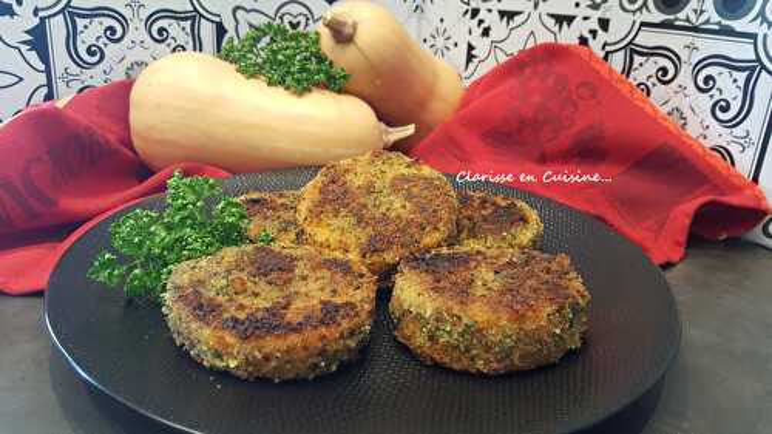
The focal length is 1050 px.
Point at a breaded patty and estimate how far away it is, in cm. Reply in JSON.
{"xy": [270, 311], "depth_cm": 46.6}
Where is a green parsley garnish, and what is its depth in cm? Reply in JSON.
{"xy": [169, 237], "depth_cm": 51.7}
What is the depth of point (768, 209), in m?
0.641
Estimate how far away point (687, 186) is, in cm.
65.9
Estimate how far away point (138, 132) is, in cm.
69.7
